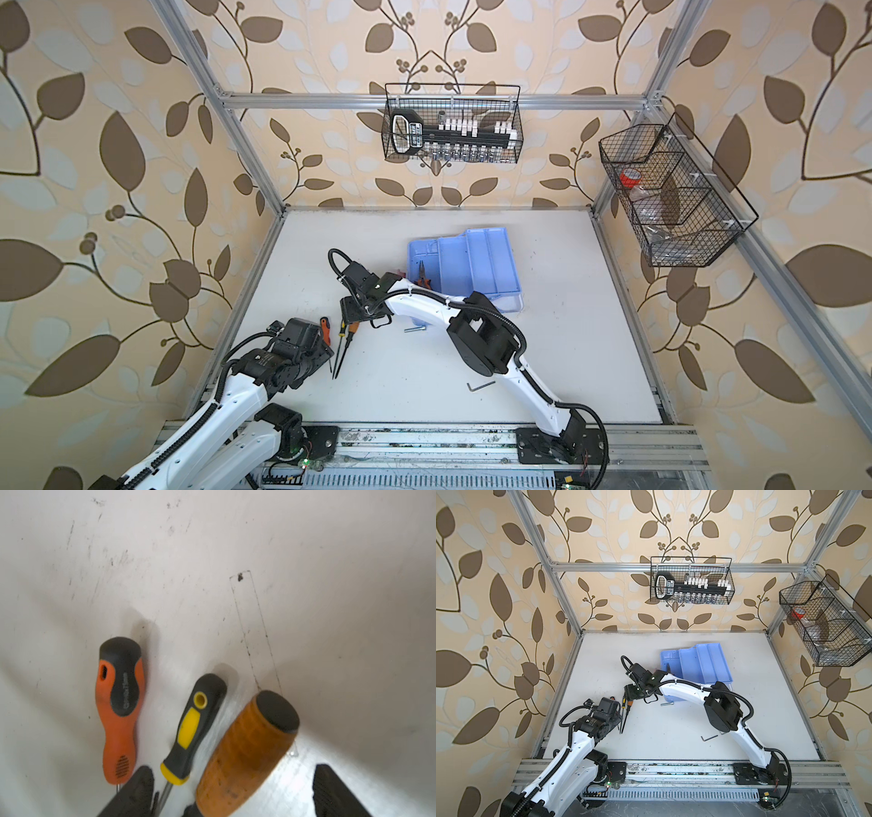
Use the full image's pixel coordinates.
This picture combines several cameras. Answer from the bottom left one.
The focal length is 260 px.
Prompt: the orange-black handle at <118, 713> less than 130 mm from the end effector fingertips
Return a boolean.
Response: True

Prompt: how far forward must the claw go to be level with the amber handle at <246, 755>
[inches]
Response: Approx. 0.5 in

